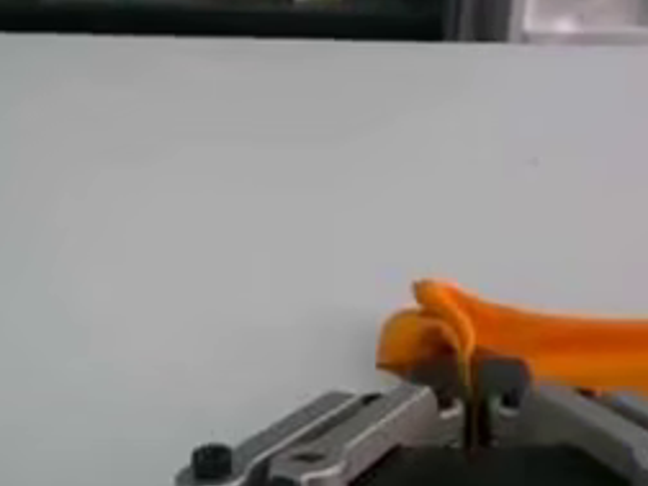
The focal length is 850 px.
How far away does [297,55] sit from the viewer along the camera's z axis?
407mm

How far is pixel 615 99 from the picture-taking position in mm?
364

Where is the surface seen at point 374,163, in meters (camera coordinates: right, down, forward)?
(0.020, -0.030, 0.321)

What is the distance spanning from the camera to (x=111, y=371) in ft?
0.766

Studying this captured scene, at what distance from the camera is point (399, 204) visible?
0.297m

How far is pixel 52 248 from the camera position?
28.0 centimetres

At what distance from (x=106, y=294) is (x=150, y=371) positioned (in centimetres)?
3.9

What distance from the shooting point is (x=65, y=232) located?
0.287 metres

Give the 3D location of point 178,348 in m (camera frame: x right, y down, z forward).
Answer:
(-0.039, 0.028, 0.240)

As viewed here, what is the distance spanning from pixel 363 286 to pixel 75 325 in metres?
0.083

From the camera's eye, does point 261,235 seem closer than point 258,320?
No

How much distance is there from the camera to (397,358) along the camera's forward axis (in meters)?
0.253

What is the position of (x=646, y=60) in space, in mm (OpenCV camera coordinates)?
(160, -90, 400)

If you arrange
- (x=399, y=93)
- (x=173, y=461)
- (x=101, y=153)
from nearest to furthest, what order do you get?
(x=173, y=461) < (x=101, y=153) < (x=399, y=93)

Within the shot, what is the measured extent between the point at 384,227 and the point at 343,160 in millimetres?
48

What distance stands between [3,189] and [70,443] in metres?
0.128

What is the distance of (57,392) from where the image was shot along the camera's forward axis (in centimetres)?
22.8

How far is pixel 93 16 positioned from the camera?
1583 millimetres

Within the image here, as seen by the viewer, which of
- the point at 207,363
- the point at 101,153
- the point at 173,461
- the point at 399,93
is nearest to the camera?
the point at 173,461

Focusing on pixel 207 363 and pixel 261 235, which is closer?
pixel 207 363

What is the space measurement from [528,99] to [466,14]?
1.220 m

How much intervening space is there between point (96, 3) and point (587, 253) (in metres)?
1.313

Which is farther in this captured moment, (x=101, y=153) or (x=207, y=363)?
(x=101, y=153)
